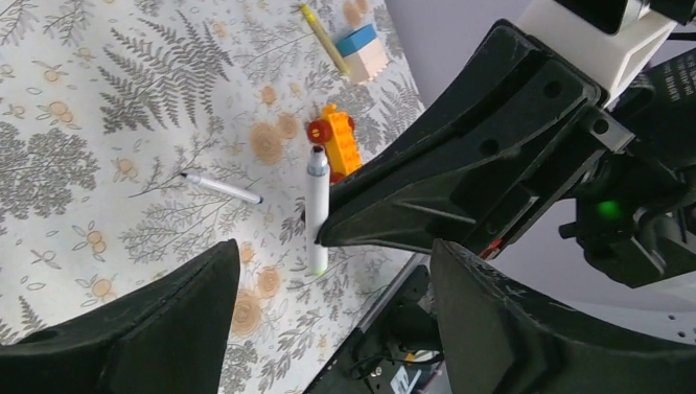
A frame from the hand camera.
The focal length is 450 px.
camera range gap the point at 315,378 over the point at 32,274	17.9 cm
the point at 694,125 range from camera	22.1 cm
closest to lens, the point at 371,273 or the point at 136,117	the point at 136,117
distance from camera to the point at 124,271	33.4 cm
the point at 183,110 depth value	39.8 cm
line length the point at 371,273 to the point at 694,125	40.0 cm
